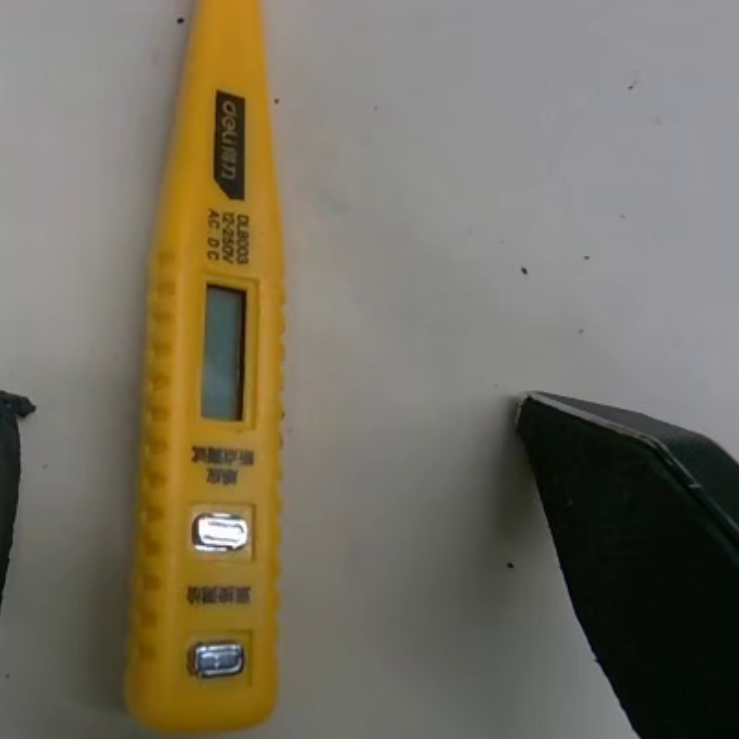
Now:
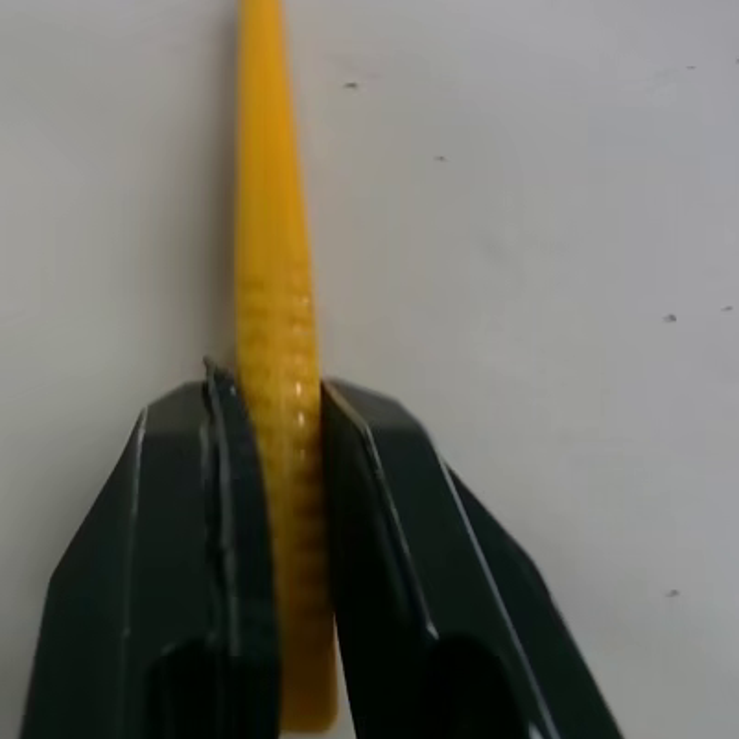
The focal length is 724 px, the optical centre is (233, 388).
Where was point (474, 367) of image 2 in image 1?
[343, 305]
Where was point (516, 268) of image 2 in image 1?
[394, 193]
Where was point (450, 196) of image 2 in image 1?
[320, 115]
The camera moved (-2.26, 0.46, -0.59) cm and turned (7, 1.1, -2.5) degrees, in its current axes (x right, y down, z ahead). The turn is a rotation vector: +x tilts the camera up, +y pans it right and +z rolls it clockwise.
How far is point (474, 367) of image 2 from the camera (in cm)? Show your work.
Match in image 1: (343, 305)
Lens distortion: small
Corrected for the turn = (343, 305) rotated by (-7, -1.1, 2.5) degrees = (330, 398)
Shift in x = 330 - 474 = -144 px
Pixels from centre = 330 - 233 = 97 px
Depth = (focal length × move right - pixels from centre × move ahead) / shift = (724 × (-2.26) - 97 × (-0.59)) / (-144) = (-1636.24 - (-57.23)) / (-144) = -1579.01 / (-144) = 11.0 cm
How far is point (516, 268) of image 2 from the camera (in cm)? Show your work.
Match in image 1: (394, 193)
Lens distortion: small
Corrected for the turn = (394, 193) rotated by (-7, -1.1, 2.5) degrees = (382, 292)
Shift in x = 382 - 516 = -134 px
Pixels from centre = 382 - 233 = 149 px
Depth = (focal length × move right - pixels from centre × move ahead) / shift = (724 × (-2.26) - 149 × (-0.59)) / (-134) = (-1636.24 - (-87.91)) / (-134) = -1548.33 / (-134) = 11.6 cm
